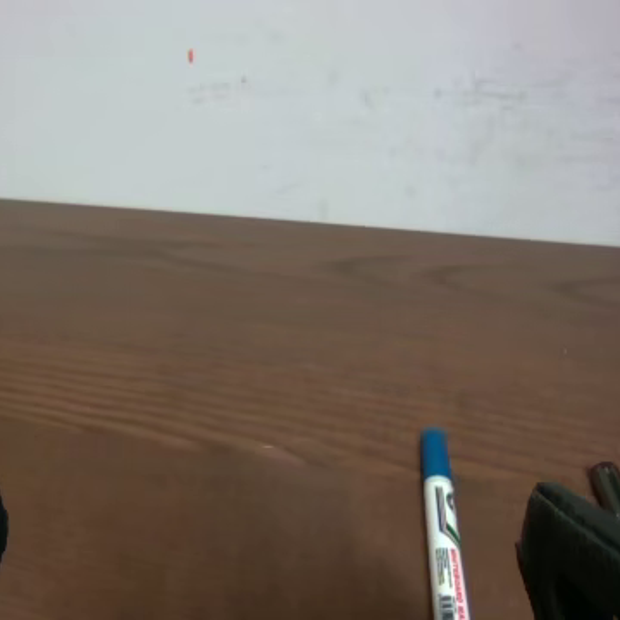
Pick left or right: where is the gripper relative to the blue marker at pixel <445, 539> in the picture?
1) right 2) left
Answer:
2
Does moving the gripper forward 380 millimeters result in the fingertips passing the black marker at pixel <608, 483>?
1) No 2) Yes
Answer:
2
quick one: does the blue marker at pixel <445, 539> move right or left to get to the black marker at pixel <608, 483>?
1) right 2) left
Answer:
1
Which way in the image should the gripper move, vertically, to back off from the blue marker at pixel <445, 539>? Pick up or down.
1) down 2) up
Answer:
2
